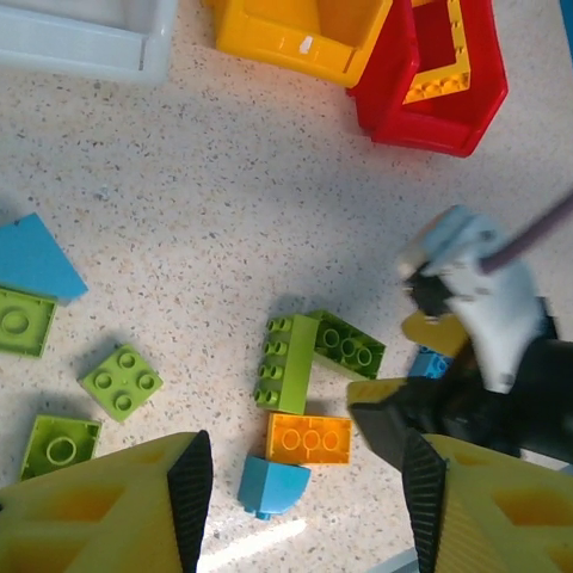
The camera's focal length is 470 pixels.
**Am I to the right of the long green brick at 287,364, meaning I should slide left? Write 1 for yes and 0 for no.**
1

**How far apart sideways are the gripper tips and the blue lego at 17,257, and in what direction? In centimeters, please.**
Roughly 14.4 centimeters to the left.

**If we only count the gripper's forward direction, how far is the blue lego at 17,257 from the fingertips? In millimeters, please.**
139 millimeters in the pointing direction.

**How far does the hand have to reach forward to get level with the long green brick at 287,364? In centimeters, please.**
Still 17.5 centimeters.

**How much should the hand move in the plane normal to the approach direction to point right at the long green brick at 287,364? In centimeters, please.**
It's 1.4 centimeters to the left and 10.8 centimeters down.

